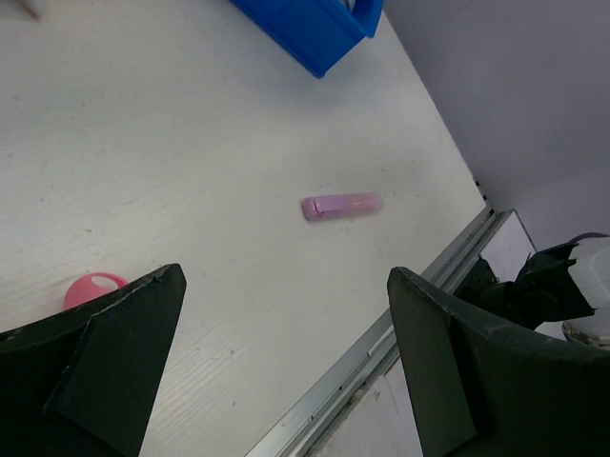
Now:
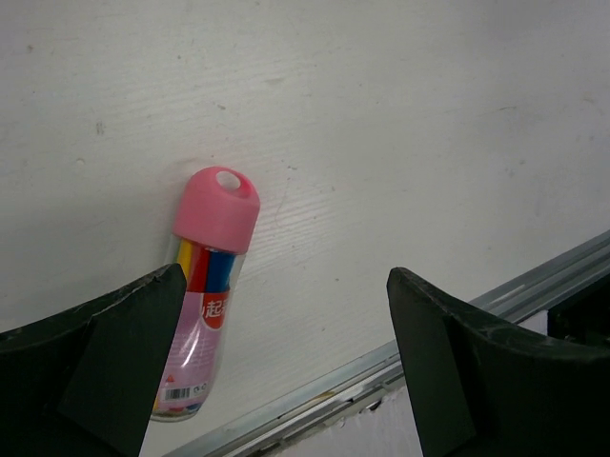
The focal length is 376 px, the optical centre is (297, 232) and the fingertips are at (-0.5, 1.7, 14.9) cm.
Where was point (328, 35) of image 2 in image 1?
[167, 163]
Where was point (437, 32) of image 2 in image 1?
[251, 145]
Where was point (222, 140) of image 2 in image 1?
[94, 257]
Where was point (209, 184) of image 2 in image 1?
[85, 285]
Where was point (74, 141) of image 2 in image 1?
out of view
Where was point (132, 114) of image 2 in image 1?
[2, 253]
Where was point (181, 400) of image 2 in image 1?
out of view
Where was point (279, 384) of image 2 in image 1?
out of view
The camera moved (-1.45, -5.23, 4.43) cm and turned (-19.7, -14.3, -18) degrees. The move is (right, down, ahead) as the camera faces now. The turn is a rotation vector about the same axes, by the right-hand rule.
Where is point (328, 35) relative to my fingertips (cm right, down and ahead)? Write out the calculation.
Match in image 1: (167, 163)
Lens distortion: small
Without the rotation = (167, 163) rotated by (19.7, 14.3, 18) degrees = (305, -5)
Parallax in y = -5 - 35 = -40 px
Pixels from centre = -5 - 232 = -237 px
Depth = (focal length * move down - pixels from centre * move ahead) / parallax = (376 * (-5.23) - (-237) * 4.43) / (-40) = (-1966.48 - (-1049.91)) / (-40) = -916.57 / (-40) = 22.9 cm
Right of the camera = (x - centre x) * depth / focal length = (328 - 297) * 22.9 / 376 = 1.9 cm
Down from the camera = (y - centre y) * depth / focal length = (35 - 232) * 22.9 / 376 = -12.0 cm
Offset = (right, down, depth) - fingertips = (1.9, -12.0, 22.9) - (-0.5, 1.7, 14.9) = (2.4, -13.7, 8.0) cm
Would the fingertips close on that exact spot? no
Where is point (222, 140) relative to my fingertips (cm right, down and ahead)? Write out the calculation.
Match in image 1: (94, 257)
Lens distortion: small
Without the rotation = (94, 257) rotated by (19.7, 14.3, 18) degrees = (216, 82)
Parallax in y = 82 - 140 = -58 px
Pixels from centre = 82 - 232 = -150 px
Depth = (focal length * move down - pixels from centre * move ahead) / parallax = (376 * (-5.23) - (-150) * 4.43) / (-58) = (-1966.48 - (-664.5)) / (-58) = -1301.98 / (-58) = 22.4 cm
Right of the camera = (x - centre x) * depth / focal length = (222 - 297) * 22.4 / 376 = -4.5 cm
Down from the camera = (y - centre y) * depth / focal length = (140 - 232) * 22.4 / 376 = -5.5 cm
Offset = (right, down, depth) - fingertips = (-4.5, -5.5, 22.4) - (-0.5, 1.7, 14.9) = (-4.0, -7.2, 7.5) cm
Would the fingertips close on that exact spot? no
